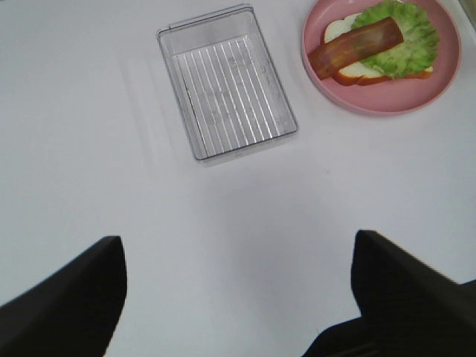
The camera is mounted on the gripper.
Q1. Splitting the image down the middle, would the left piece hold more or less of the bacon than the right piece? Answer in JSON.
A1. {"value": "less"}

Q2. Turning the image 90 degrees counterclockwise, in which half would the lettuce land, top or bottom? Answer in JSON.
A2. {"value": "top"}

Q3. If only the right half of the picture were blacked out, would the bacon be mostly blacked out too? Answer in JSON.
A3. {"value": "yes"}

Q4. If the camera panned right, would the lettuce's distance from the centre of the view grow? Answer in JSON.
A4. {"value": "no"}

